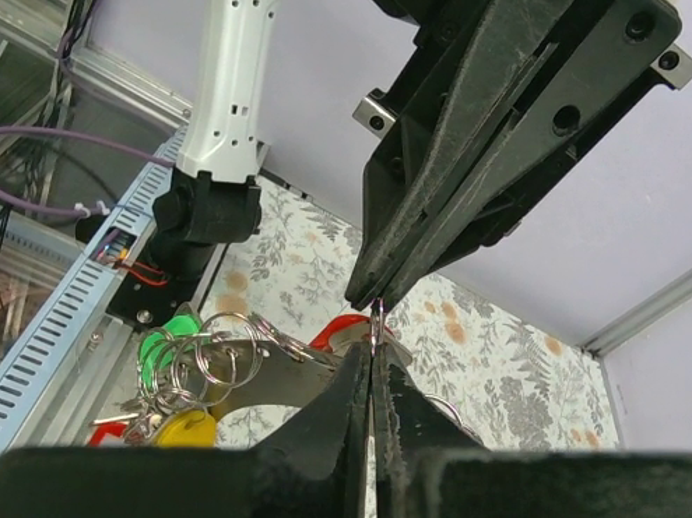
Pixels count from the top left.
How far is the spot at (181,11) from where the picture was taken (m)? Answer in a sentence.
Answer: The z-distance from the camera to the spot at (181,11) is 0.742 m.
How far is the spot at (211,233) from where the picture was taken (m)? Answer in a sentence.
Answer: The z-distance from the camera to the spot at (211,233) is 0.534 m.
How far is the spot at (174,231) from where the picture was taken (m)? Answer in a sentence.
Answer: The z-distance from the camera to the spot at (174,231) is 0.535 m.
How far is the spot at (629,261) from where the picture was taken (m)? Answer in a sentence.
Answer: The z-distance from the camera to the spot at (629,261) is 0.907 m.
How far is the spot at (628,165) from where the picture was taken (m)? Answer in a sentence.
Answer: The z-distance from the camera to the spot at (628,165) is 0.794 m.
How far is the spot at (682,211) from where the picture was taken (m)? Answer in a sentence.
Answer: The z-distance from the camera to the spot at (682,211) is 0.831 m.
